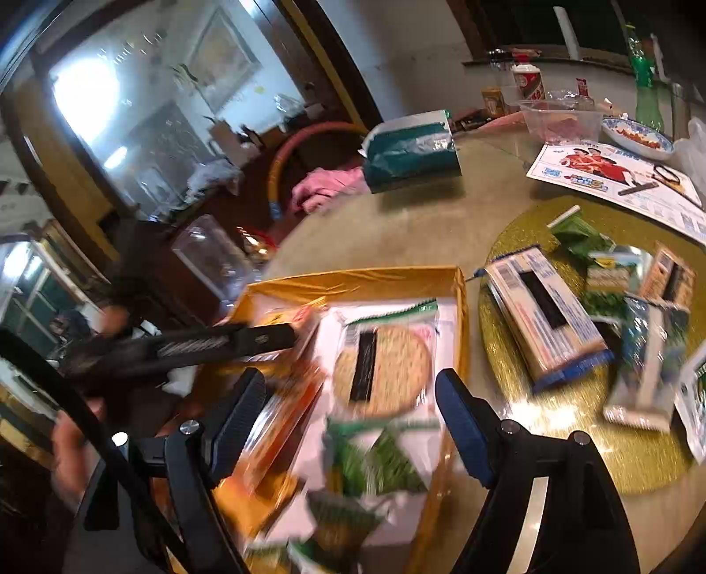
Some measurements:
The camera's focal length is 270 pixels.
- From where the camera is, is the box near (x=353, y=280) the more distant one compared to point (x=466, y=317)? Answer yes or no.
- Yes
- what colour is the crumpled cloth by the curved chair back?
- pink
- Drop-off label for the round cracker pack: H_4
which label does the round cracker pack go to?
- The round cracker pack goes to H_4.
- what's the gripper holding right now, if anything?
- nothing, jaws are open
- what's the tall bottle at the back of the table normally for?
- It's normally used to hold a liquid, such as a drink.
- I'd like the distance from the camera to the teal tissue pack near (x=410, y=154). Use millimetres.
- 331 millimeters
